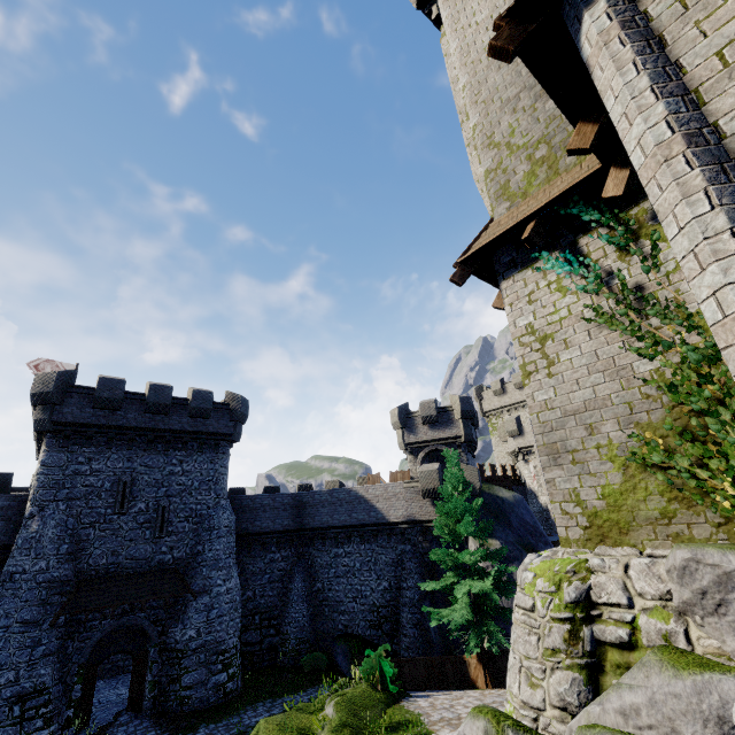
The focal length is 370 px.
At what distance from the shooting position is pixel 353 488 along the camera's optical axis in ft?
87.9

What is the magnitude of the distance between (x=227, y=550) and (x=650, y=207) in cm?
2565

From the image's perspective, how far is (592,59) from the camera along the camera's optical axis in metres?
3.61

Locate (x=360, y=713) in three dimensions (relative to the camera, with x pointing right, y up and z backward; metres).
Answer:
(-0.24, -11.00, -11.67)

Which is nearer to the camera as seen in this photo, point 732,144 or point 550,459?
point 732,144

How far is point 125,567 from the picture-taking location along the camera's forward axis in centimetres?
1986

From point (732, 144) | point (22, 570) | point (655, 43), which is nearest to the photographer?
point (732, 144)

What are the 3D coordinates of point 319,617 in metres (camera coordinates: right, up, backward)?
(-3.27, -17.15, -25.23)

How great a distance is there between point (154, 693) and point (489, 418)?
40699 millimetres

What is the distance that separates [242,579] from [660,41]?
3004 cm

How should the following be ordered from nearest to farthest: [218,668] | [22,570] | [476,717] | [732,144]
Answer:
1. [732,144]
2. [476,717]
3. [22,570]
4. [218,668]

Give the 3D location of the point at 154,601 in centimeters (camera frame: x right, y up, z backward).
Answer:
(-1168, -1281, -2014)

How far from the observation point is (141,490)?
21453 millimetres

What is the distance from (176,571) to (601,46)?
26.2 meters

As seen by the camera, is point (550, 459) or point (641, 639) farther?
point (550, 459)

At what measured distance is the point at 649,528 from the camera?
504 cm

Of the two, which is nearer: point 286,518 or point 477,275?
point 477,275

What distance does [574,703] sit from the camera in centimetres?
451

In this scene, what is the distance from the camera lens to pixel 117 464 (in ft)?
69.4

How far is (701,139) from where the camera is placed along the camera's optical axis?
2777mm

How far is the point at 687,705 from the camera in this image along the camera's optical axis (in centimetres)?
348

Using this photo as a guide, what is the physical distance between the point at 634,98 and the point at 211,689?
27343mm

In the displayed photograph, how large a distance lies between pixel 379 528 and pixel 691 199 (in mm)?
25784
